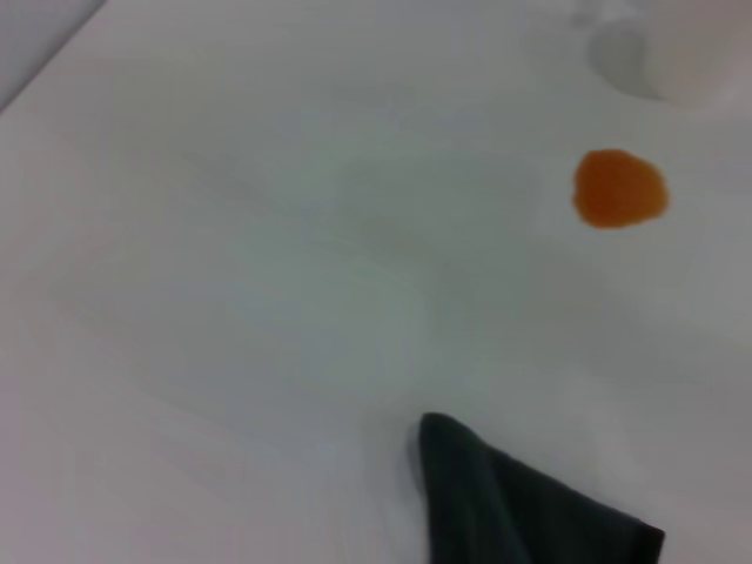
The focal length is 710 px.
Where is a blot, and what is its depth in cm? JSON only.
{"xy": [619, 193], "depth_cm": 38.1}
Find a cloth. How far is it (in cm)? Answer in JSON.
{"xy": [497, 511], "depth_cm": 29.2}
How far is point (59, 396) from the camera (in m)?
0.32
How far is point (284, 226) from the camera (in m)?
0.37
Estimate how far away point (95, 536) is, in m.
0.29
